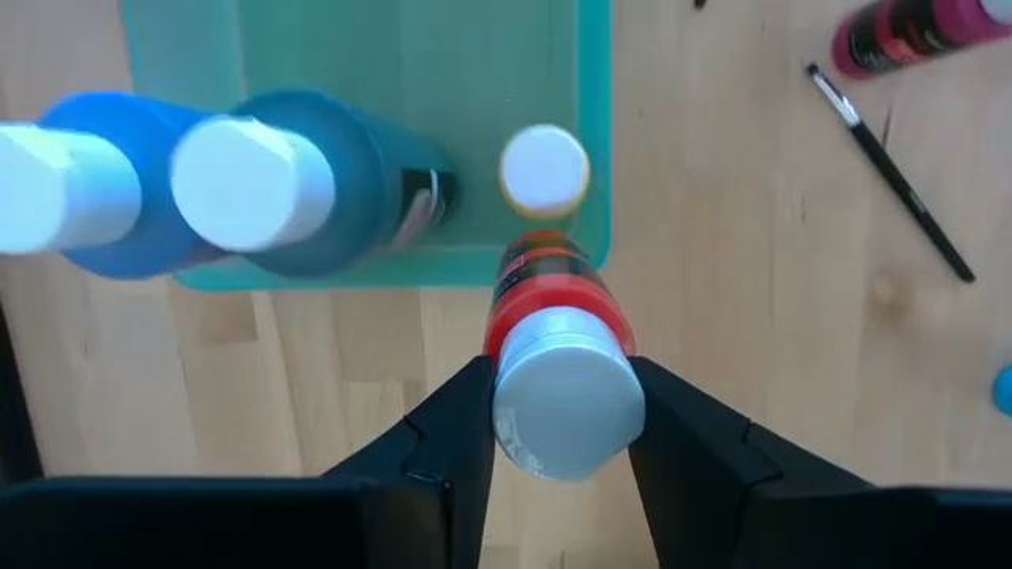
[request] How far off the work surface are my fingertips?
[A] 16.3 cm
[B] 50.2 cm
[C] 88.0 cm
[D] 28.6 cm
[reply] A
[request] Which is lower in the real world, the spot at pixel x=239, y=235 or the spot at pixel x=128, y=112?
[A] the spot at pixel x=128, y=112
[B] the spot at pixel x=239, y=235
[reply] A
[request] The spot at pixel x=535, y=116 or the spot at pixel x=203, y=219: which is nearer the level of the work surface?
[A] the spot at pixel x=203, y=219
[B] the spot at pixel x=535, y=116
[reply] B
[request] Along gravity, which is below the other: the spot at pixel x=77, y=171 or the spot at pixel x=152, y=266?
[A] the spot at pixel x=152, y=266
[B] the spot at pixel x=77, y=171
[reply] A
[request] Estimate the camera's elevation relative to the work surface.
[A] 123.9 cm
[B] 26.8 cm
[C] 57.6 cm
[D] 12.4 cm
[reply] B
